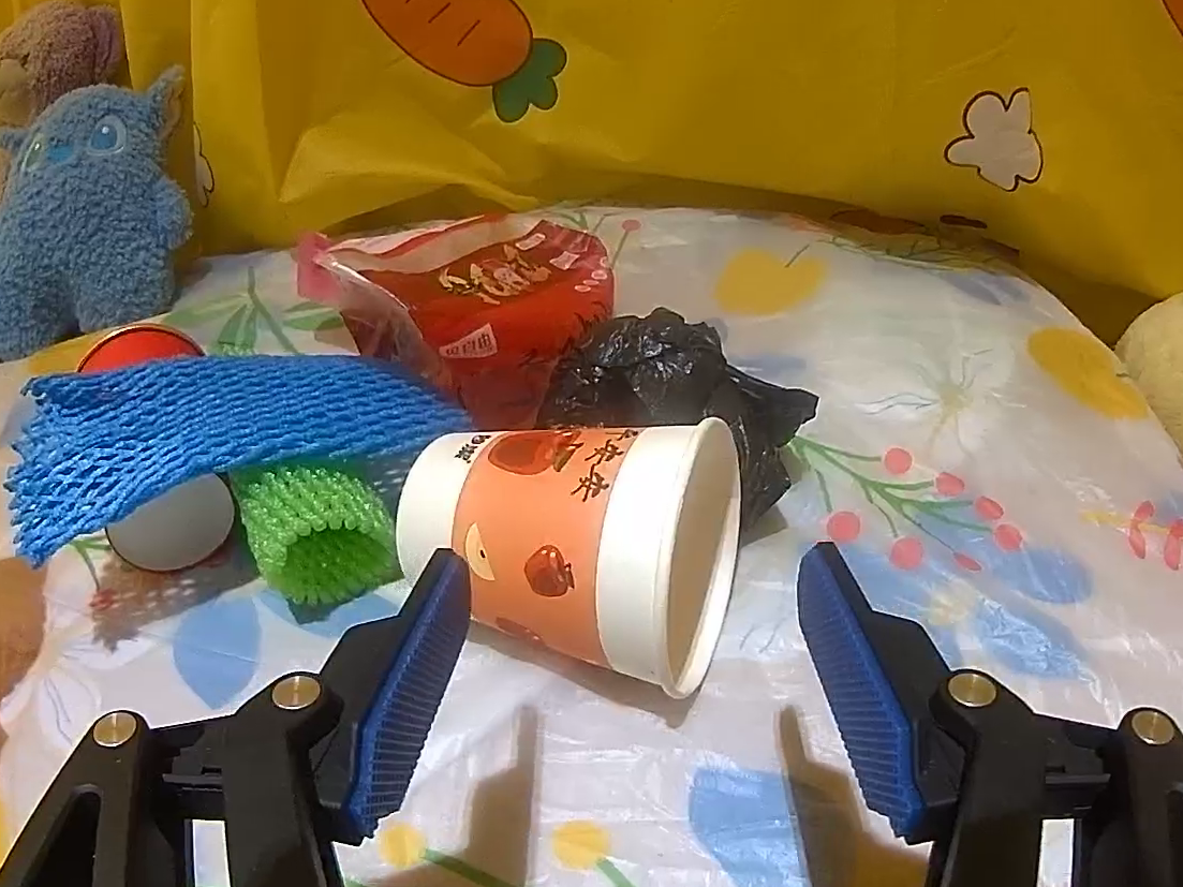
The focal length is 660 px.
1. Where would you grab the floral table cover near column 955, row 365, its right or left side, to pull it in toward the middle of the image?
Left.
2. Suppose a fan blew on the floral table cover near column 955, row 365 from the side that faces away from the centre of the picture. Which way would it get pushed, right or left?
Left.
